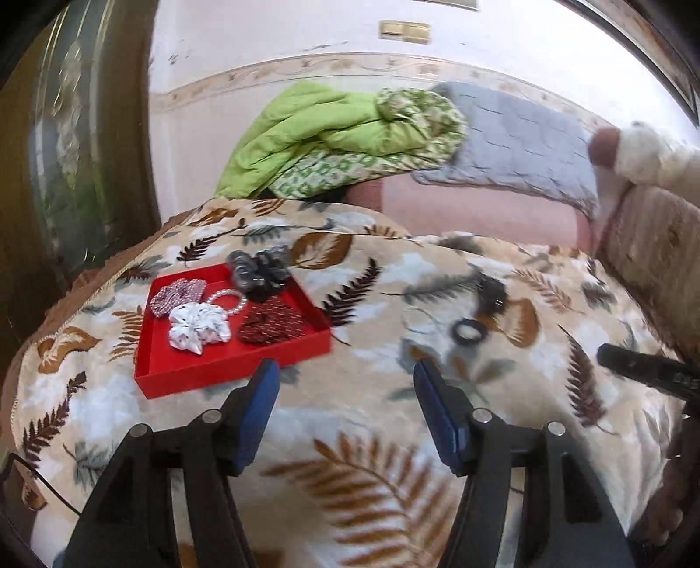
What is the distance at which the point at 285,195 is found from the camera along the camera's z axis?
703 mm

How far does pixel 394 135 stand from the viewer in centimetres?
57.2

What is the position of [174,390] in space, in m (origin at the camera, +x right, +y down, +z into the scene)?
(-0.187, 0.104, 0.233)

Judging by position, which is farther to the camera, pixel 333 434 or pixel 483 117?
pixel 483 117

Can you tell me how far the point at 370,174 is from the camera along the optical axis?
0.635m

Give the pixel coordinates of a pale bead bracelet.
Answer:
(418, 316)

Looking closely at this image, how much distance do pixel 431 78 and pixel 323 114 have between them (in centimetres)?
42.8

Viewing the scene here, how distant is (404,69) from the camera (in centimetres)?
65.6

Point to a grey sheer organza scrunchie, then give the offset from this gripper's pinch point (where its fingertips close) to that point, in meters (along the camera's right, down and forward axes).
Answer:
[257, 272], offset (-0.134, -0.066, 0.254)

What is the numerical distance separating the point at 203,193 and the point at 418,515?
1223 millimetres

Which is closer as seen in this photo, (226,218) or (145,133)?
(226,218)

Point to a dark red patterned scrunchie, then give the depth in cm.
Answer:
[269,327], 30.8 cm

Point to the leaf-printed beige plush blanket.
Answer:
(393, 437)

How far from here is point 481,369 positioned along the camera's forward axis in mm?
287

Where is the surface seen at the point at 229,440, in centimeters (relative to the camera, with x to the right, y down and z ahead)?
(-3.7, 4.5, 6.8)

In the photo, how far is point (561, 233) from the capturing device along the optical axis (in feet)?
1.956

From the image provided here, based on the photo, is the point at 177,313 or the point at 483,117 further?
the point at 483,117

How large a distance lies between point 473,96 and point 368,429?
874 millimetres

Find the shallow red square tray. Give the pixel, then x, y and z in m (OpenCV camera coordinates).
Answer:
(183, 380), at (-0.173, 0.091, 0.236)

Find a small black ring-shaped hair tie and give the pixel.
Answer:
(468, 332)

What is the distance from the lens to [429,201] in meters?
0.629

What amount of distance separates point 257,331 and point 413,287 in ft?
0.892

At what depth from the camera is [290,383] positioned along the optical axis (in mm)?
273
